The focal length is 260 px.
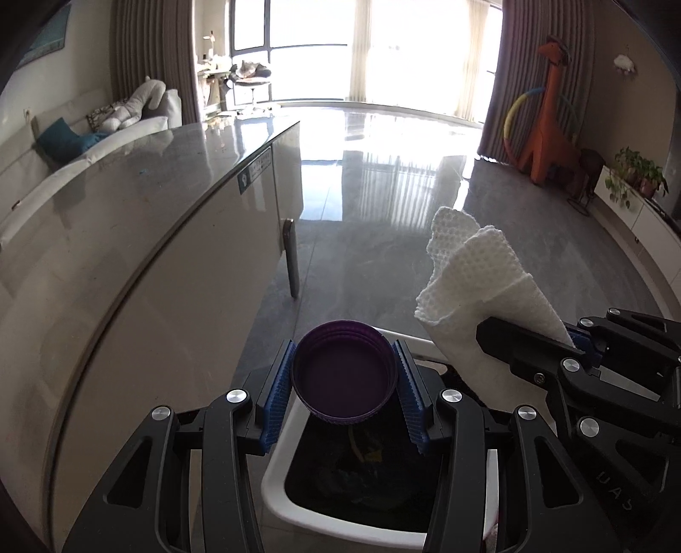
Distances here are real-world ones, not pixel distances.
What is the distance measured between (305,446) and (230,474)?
0.544ft

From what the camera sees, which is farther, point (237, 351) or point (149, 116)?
point (149, 116)

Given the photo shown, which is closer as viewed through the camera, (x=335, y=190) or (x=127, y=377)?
(x=127, y=377)

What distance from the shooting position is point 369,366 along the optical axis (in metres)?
0.110

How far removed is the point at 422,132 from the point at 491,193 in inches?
54.79

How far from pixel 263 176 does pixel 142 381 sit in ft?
0.969

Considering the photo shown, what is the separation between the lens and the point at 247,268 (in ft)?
1.100

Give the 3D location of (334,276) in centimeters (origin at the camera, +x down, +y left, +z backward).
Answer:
(-2.1, 1.9, -70.9)

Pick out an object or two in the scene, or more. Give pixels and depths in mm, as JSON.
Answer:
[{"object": "white bin", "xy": [298, 504], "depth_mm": 150}, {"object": "purple cap", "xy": [343, 379], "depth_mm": 107}]

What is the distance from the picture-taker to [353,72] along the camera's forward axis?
8.565ft

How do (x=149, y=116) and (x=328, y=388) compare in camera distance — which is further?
(x=149, y=116)

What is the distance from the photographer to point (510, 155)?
5.159ft

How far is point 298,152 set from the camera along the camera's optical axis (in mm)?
465

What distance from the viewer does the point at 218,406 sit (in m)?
0.068

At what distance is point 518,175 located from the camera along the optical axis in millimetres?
1571

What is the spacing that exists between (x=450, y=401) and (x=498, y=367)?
0.067 m

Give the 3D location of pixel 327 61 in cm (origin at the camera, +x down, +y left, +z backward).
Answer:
(-301.2, 18.7, -258.0)

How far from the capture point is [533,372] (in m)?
0.076
